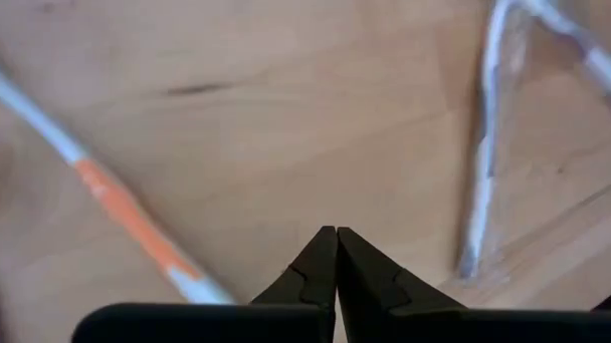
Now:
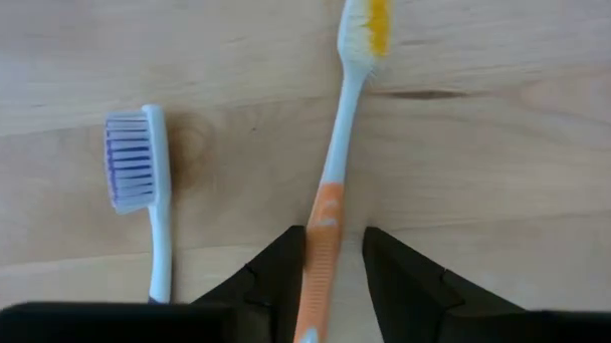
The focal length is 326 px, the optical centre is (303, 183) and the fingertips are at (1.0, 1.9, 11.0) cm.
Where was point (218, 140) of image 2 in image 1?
[17, 158]
